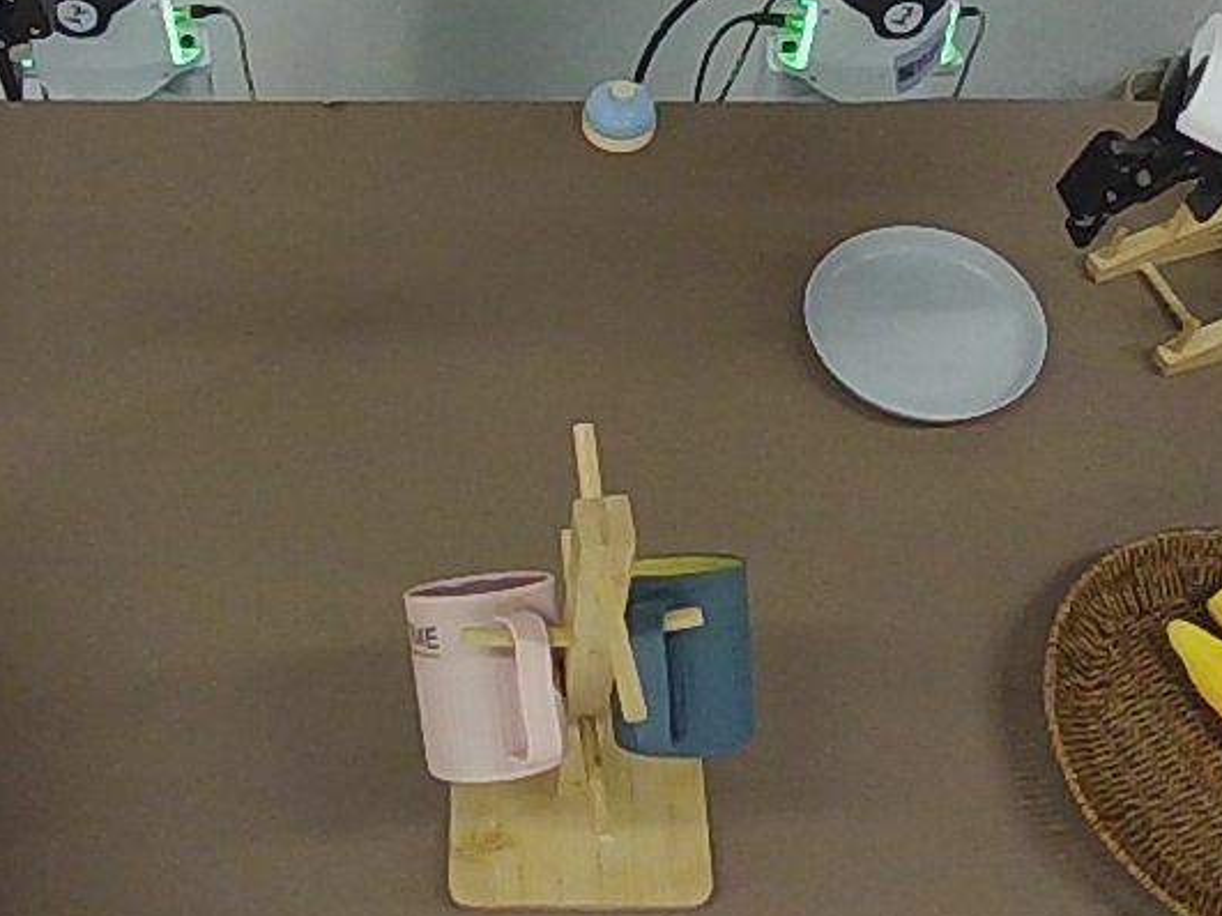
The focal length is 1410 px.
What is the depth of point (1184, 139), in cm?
83.5
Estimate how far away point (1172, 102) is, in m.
0.835
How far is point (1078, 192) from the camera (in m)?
0.897
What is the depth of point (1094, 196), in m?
0.872
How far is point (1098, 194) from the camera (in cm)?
87.0
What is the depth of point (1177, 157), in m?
0.857
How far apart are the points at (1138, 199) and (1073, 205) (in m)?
0.038
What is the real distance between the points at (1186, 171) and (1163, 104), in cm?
4.7
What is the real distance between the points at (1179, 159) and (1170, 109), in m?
0.039
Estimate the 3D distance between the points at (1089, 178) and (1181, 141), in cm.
5.6
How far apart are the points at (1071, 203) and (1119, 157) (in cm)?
5.0
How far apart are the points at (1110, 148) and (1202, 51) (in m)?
0.089
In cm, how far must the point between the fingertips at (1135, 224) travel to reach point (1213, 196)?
5.0
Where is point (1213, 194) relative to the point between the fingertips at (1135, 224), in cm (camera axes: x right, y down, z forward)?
4.4, -1.8, -1.8
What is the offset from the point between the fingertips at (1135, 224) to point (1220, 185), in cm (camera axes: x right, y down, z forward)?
4.5, -2.3, -2.6
